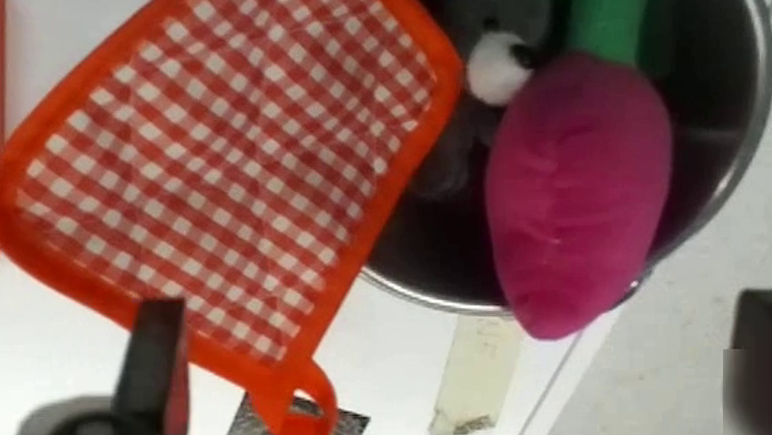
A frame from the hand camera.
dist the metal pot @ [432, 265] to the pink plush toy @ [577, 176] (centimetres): 5
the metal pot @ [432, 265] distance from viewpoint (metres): 0.28
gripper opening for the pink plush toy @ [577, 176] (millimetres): 43
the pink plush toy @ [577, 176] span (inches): 3
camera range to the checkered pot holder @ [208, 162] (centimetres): 24
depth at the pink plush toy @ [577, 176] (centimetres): 24
